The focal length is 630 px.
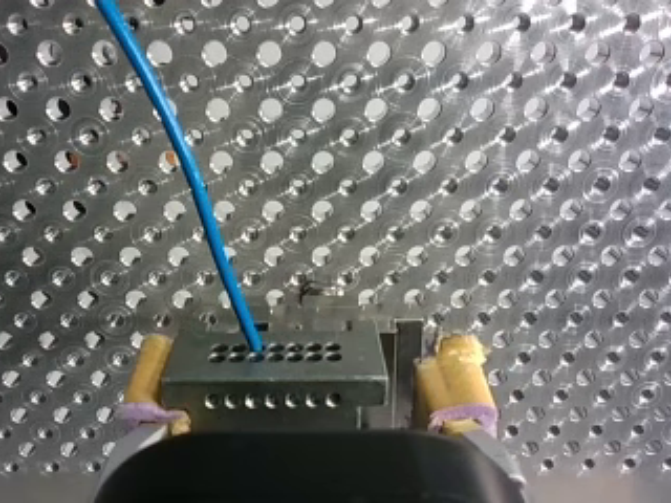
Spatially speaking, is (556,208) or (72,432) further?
(72,432)

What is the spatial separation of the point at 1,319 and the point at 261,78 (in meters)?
0.158

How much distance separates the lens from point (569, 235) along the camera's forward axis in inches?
11.19

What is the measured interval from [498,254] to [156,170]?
15.2cm

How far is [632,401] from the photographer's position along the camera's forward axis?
321mm

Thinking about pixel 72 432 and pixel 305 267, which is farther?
pixel 72 432

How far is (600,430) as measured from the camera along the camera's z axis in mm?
326

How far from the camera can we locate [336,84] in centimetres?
24.9

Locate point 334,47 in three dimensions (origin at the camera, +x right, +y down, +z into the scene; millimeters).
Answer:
(-1, -78, 243)

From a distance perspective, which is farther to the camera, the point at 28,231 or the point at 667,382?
the point at 667,382

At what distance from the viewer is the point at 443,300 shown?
29.1 centimetres

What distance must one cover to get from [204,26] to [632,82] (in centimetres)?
16.9

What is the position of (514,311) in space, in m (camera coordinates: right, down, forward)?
(0.083, 0.028, 0.297)

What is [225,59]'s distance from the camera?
243 millimetres

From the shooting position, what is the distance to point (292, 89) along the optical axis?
24.8 centimetres

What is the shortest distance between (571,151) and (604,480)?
7.18 inches

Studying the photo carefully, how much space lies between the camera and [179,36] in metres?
0.238
